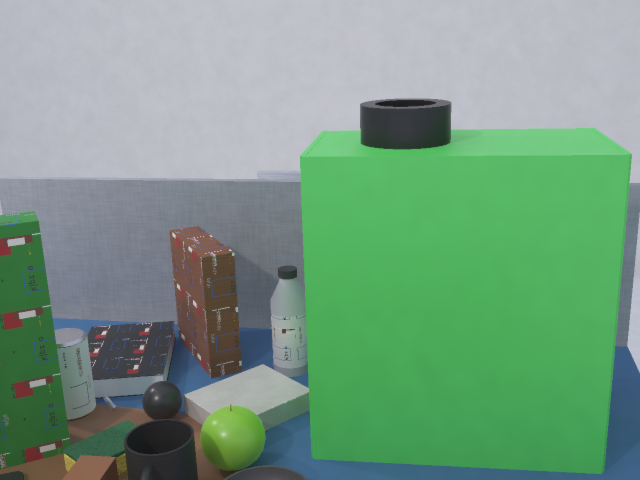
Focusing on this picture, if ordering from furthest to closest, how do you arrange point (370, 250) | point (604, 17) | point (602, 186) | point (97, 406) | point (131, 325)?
point (604, 17) > point (131, 325) > point (97, 406) > point (370, 250) > point (602, 186)

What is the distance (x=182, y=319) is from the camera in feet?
4.336

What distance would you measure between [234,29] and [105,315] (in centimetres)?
292.0

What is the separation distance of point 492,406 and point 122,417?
53.4cm

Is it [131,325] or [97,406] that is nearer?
[97,406]

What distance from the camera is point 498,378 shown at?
35.92 inches

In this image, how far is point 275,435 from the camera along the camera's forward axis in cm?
103.9

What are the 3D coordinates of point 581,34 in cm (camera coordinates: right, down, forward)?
(133.2, -104.7, 383.0)

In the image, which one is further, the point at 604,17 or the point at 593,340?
the point at 604,17

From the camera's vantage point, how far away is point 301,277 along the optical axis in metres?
1.415

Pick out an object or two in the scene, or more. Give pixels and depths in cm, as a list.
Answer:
- ball (162, 400): 105.8 cm
- box (253, 394): 109.0 cm

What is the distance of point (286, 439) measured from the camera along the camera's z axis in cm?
102.9

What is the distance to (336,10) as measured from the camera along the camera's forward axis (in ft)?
13.148

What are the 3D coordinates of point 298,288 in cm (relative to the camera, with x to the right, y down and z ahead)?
(-3.4, 7.7, 118.6)

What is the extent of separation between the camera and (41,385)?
976mm

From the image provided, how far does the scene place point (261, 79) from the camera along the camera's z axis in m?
4.184

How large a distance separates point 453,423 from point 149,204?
2.485 ft

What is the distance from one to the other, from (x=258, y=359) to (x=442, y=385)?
43.2 cm
